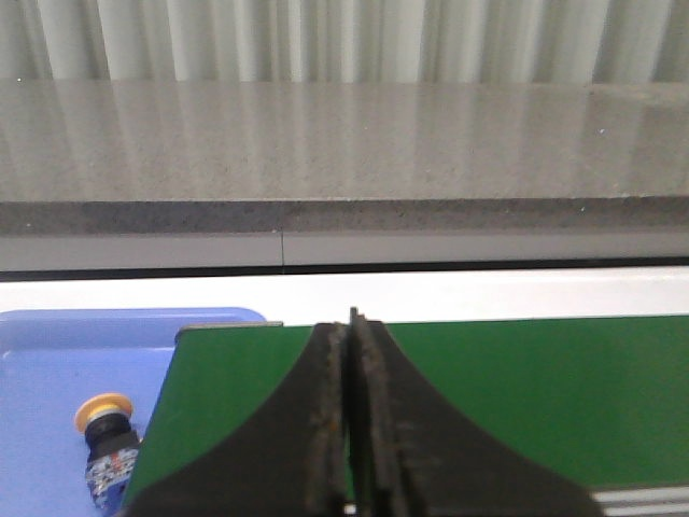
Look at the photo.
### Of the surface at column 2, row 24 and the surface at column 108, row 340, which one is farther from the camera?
the surface at column 2, row 24

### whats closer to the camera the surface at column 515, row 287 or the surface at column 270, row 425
the surface at column 270, row 425

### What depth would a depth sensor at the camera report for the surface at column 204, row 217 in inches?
around 21.8 in

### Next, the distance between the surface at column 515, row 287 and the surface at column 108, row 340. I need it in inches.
around 16.1 in

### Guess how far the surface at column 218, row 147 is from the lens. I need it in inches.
around 27.3 in

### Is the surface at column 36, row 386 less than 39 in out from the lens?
yes

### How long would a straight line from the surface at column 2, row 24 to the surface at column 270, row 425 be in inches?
around 46.3 in

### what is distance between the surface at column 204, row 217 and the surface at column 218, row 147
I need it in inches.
around 6.8 in

